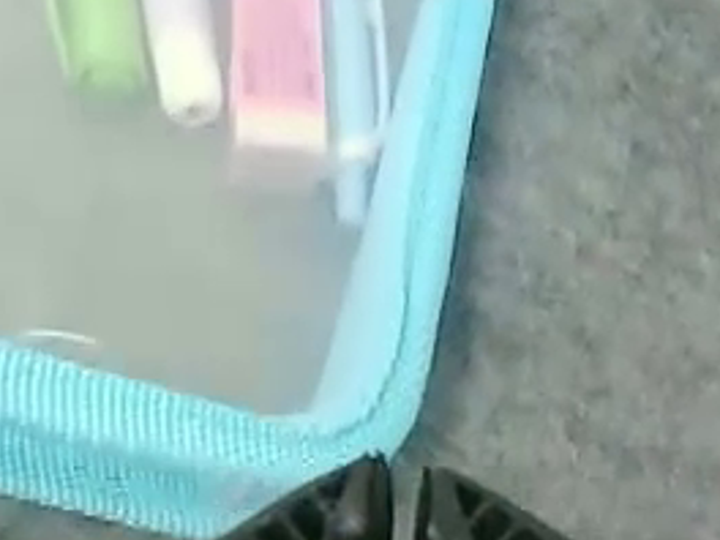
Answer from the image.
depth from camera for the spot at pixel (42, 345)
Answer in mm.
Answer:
207 millimeters
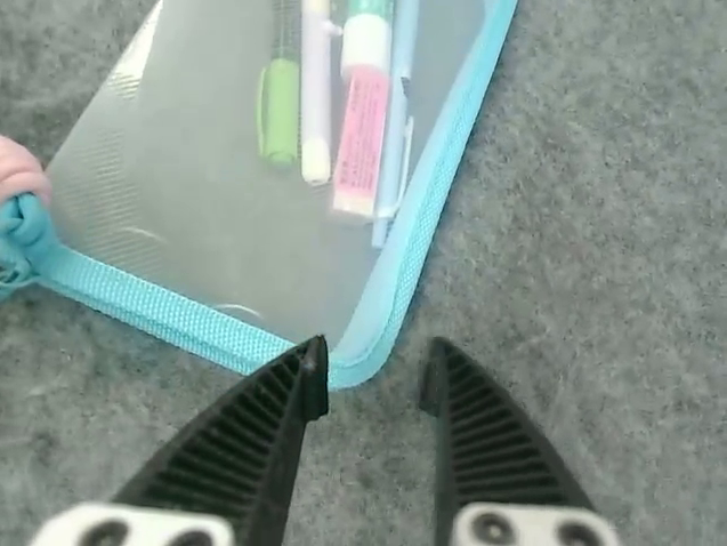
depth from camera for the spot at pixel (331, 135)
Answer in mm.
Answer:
215 millimeters
